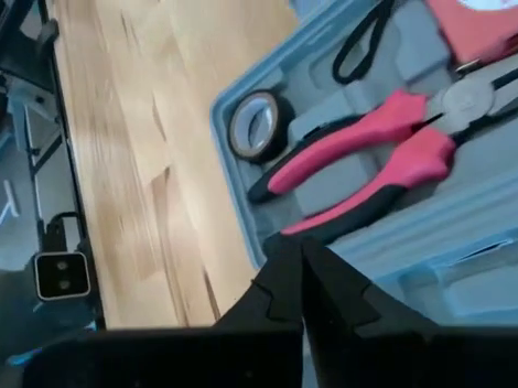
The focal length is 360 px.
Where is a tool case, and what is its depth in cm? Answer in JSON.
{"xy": [495, 251], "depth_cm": 14.2}
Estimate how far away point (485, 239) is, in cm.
13.7
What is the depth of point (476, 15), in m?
0.142
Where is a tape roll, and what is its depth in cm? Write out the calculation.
Pixel: (257, 137)
Endpoints: (249, 161), (272, 92)
Size in the image = √((272 - 249)² + (161 - 92)²) = 73 px
Actual size ≈ 4.2 cm
Depth = focal length · actual size / size in the image = 360 · 4.2 / 73 = 20.7 cm
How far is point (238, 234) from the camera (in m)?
0.241
